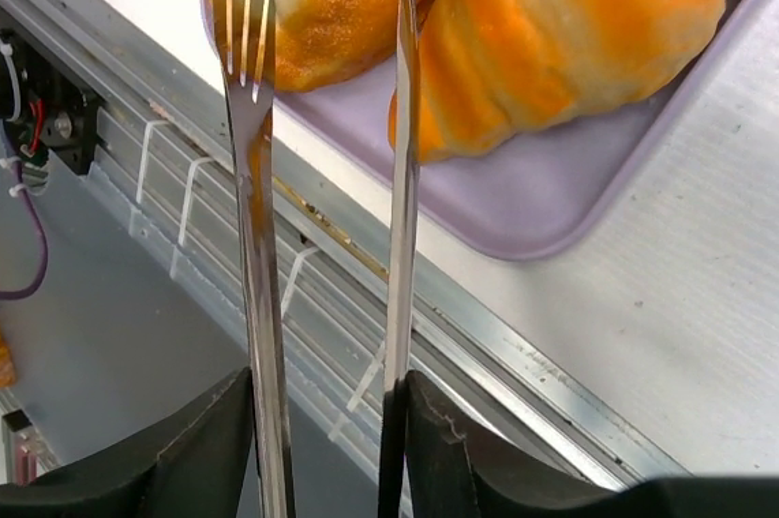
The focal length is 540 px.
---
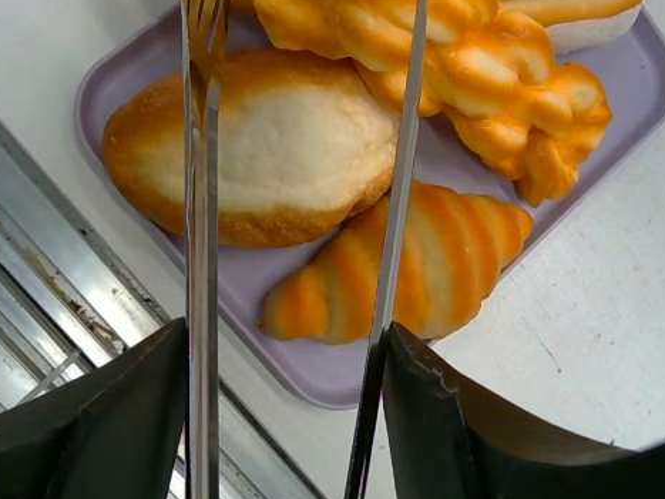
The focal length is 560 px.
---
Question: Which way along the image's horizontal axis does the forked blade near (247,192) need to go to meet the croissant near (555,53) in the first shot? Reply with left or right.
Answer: Right.

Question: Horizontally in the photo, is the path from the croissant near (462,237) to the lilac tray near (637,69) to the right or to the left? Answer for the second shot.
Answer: Right.

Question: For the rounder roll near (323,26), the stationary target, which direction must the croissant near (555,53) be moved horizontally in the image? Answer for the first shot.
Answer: Left.

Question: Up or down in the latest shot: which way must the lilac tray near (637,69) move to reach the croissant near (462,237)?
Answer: Down.

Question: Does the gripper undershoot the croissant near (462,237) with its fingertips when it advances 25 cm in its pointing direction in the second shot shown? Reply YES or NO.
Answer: NO.

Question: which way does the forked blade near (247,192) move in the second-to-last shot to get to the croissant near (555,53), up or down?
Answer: Up.

